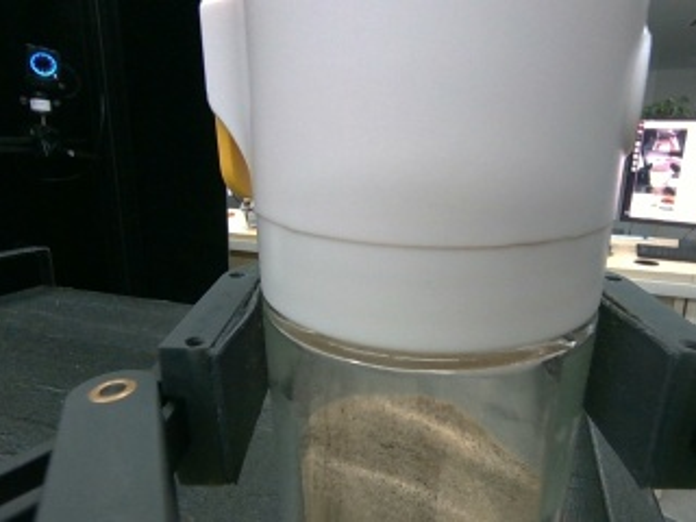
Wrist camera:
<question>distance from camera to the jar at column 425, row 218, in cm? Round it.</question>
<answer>6 centimeters.</answer>
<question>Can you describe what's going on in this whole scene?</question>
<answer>A clear container with a tall white top and a brown, grainy powder inside stands between the dark jaws of a gripper. A dark surface and a black backdrop fill the left side, with a small device showing a glowing blue ring. On the right, a lit screen sits on a pale desk in the background.</answer>
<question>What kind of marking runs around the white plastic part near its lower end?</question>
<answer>A thin horizontal seam line</answer>
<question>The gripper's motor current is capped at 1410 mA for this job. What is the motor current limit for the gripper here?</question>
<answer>The gripper's motor current is limited to 1410 mA.</answer>
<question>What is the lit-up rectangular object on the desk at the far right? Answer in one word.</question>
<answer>Monitor</answer>
